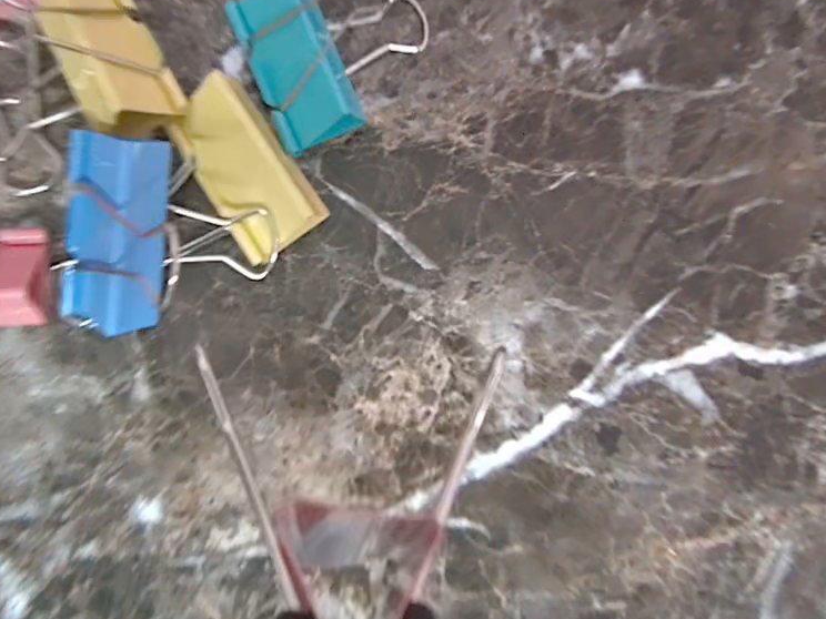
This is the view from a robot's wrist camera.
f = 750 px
> Scanning upward from the bottom edge of the image, which of the yellow clip at (x=247, y=174) or the blue clip at (x=113, y=271) do you hit first?
the blue clip
> If you crop this photo from the top edge downward, is the blue clip at (x=113, y=271) the last of the two to be cut away, compared with the yellow clip at (x=247, y=174)?
yes
> So that the arms' paths don't cross, which object should the right-hand arm in the image handle, the yellow clip at (x=247, y=174) or the blue clip at (x=113, y=271)?
the yellow clip
> Working right-to-left across the frame, which of the blue clip at (x=113, y=271) and the yellow clip at (x=247, y=174) gets handled last, the blue clip at (x=113, y=271) or the yellow clip at (x=247, y=174)?
the blue clip
